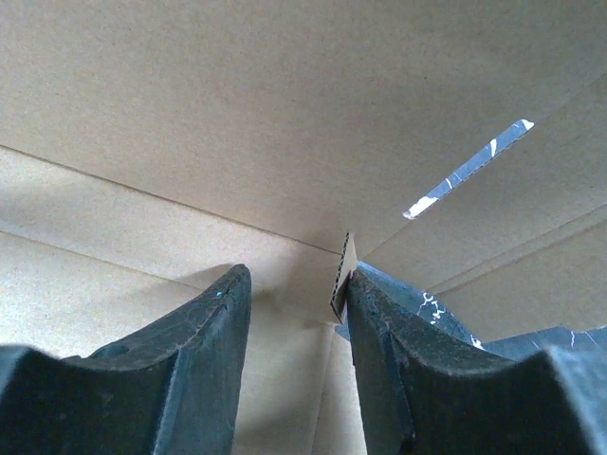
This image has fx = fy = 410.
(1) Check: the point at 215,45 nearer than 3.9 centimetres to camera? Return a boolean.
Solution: False
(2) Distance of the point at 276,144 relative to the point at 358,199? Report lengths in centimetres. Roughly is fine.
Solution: ~3 centimetres.
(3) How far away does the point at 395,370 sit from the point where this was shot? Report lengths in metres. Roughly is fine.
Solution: ~0.07 metres.
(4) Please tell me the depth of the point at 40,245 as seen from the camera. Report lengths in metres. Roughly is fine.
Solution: ~0.13 metres.
